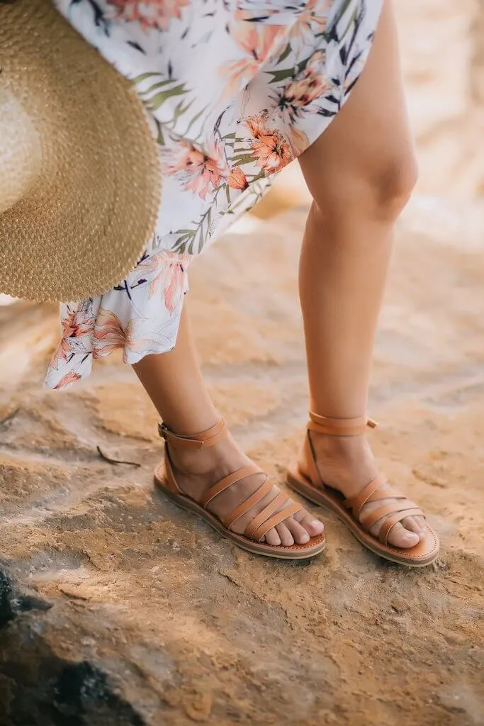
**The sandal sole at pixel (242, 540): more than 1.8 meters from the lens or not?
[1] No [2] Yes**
1

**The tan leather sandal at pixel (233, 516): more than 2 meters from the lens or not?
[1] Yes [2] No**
2

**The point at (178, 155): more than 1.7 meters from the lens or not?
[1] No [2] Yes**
1

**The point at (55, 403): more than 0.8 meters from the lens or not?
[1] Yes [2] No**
1

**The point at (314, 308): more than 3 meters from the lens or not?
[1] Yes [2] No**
2

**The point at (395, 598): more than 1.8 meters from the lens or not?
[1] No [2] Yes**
1

